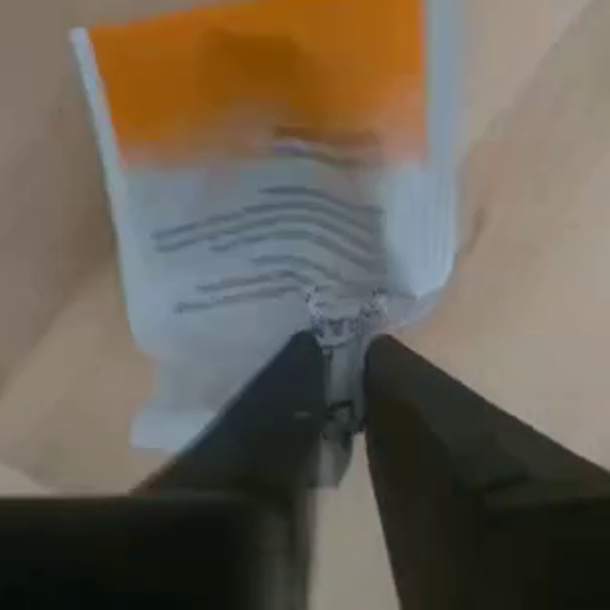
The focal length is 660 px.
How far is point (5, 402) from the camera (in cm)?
12.5
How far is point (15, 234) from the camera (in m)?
0.118
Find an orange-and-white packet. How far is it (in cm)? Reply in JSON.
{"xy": [274, 100], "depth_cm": 11.0}
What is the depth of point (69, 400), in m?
0.128
